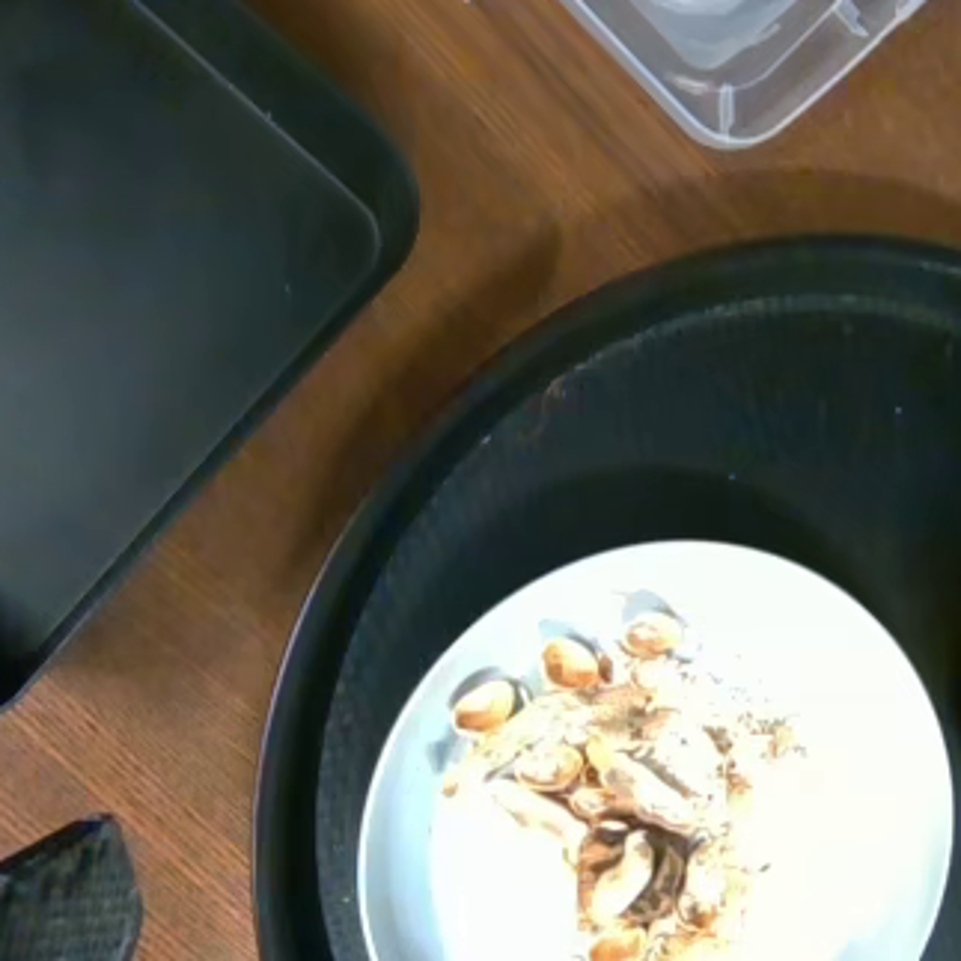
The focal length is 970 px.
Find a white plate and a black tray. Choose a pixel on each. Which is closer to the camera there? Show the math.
White plate: at (468, 902), depth ≈ 29.6 cm
Black tray: at (37, 212), depth ≈ 26.0 cm
Compare the depths: 26.0 < 29.6
Closer to the camera: black tray
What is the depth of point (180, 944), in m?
0.280
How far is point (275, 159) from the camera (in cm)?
27.3
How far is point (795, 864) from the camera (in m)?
0.316
